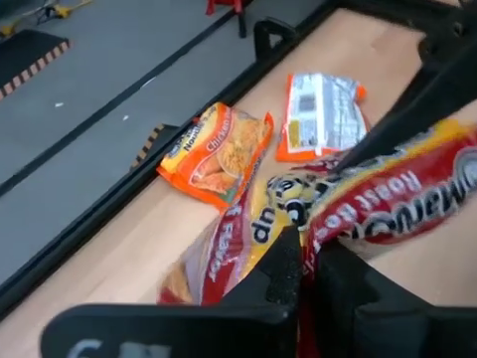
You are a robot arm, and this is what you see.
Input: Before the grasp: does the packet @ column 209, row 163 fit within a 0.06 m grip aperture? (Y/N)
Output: N.
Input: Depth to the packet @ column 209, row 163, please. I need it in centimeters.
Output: That's 37.0 cm.
